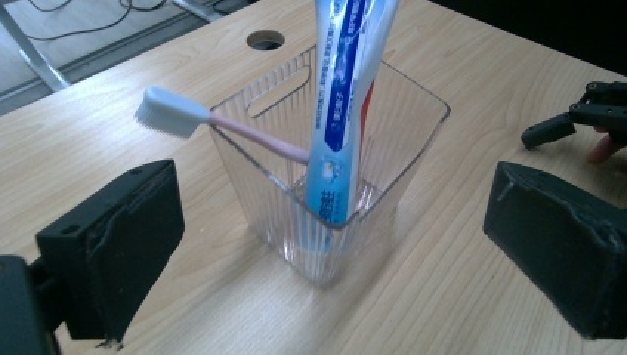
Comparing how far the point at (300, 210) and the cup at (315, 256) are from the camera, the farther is the cup at (315, 256).
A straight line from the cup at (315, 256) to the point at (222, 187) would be 13 centimeters long.
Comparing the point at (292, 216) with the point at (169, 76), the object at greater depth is the point at (169, 76).
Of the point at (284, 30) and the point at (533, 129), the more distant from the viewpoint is the point at (284, 30).
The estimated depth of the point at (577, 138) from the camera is 32 centimeters.
